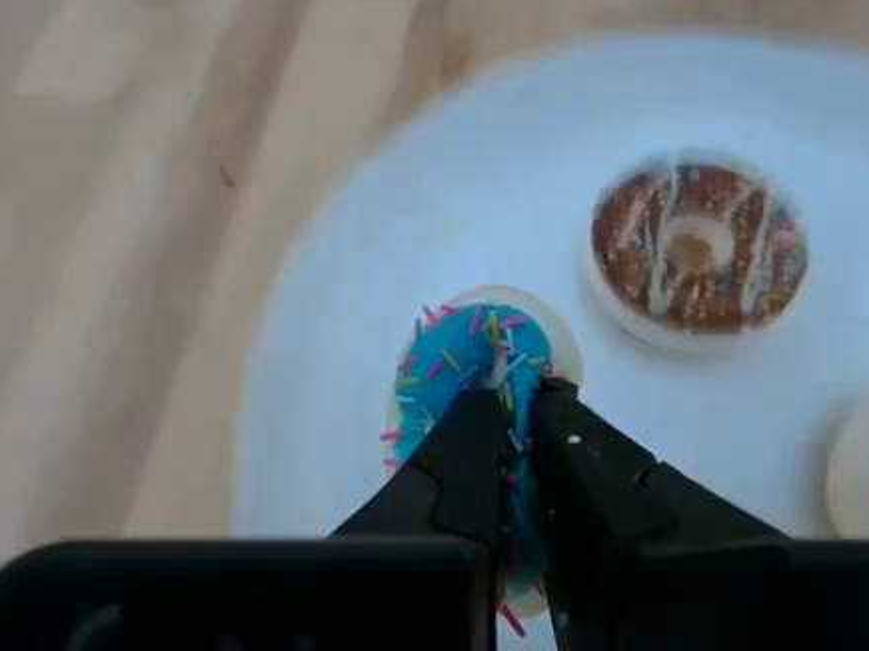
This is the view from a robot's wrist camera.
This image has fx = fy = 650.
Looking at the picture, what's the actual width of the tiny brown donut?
About 4.2 centimeters.

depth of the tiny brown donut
About 12.7 centimeters.

